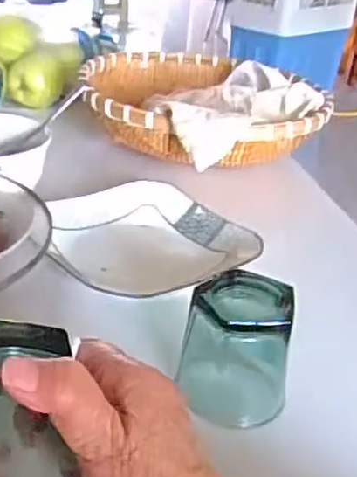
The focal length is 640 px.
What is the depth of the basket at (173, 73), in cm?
81.4
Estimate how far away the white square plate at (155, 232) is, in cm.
59.8
